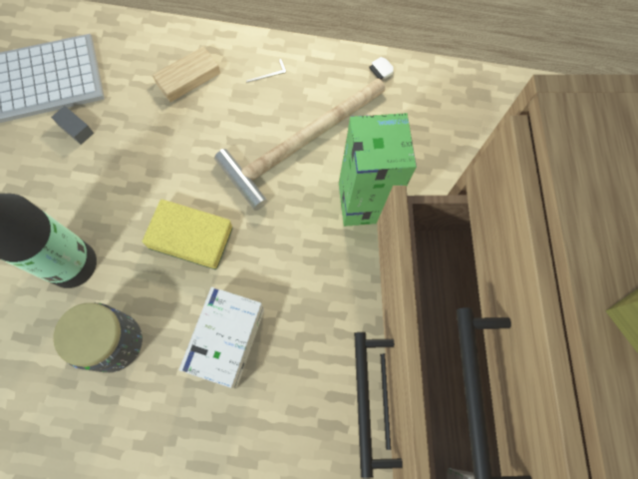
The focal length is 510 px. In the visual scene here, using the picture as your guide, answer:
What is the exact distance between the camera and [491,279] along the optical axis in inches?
14.83

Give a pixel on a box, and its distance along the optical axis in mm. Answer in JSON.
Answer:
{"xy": [374, 165], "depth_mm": 612}

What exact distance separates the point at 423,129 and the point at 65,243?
0.582m

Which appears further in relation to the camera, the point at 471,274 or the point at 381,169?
the point at 381,169

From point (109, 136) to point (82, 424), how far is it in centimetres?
44.9

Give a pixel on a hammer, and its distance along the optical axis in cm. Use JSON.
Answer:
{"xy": [290, 145], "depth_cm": 81.6}

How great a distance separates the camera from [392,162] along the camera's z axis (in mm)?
614

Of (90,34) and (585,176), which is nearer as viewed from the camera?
(585,176)

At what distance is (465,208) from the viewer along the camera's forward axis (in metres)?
0.479

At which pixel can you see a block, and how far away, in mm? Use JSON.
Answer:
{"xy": [72, 125], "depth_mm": 809}

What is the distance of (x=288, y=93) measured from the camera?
87.4cm

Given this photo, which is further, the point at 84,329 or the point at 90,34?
the point at 90,34

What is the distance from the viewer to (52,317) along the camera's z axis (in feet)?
2.439

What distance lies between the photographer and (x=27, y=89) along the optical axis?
2.750 ft

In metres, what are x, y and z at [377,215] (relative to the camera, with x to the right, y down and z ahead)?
(0.088, -0.037, 0.766)

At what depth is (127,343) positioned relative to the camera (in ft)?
2.199

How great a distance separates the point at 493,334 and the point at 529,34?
1.760 m

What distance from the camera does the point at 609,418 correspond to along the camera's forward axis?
26.8 centimetres

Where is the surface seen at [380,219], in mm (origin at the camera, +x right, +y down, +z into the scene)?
(63, -21, 521)

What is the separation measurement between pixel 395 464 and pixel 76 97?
0.757 m
